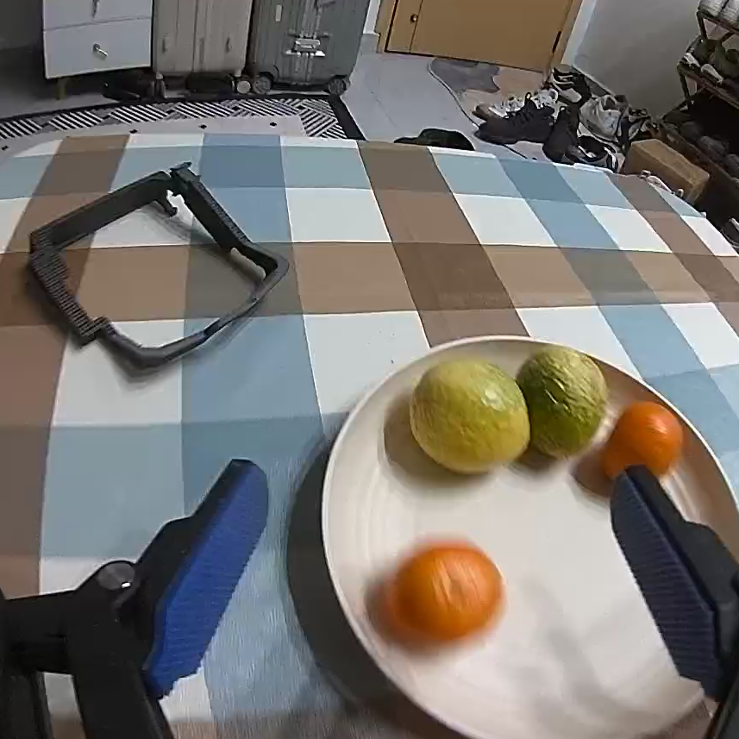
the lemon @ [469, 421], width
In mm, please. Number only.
48
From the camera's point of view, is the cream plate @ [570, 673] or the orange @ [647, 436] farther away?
orange
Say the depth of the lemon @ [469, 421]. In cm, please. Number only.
20.7
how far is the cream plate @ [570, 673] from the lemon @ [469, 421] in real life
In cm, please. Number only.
11.5
